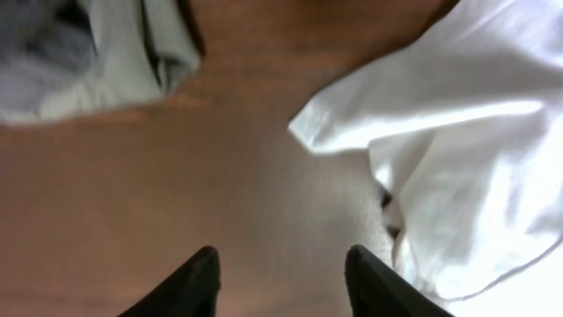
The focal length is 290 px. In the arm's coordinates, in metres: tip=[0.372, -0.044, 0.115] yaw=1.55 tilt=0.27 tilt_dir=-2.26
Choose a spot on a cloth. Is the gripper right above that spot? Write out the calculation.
Cloth: at (76, 70)
Going straight down, the gripper lands at: (318, 157)
Gap right in the image ≈ -0.165 m
Gap up in the image ≈ 0.061 m
Image right, in the arm's axes = (cos(yaw), sin(yaw)) = (cos(1.55), sin(1.55)) = (0.021, 1.000)
Image up, in the arm's axes = (-sin(yaw), cos(yaw)) = (-1.000, 0.021)
Move = gap right × image right + gap up × image up = -0.165 × (0.021, 1.000) + 0.061 × (-1.000, 0.021) = (-0.064, -0.164) m
Goal = tip + move = (0.372, -0.044) + (-0.064, -0.164) = (0.308, -0.208) m
Length of the move = √((-0.064)² + (-0.164)²) = 0.176 m
Lined up (within 0.02 m)? 0.176 ≥ 0.02, so no
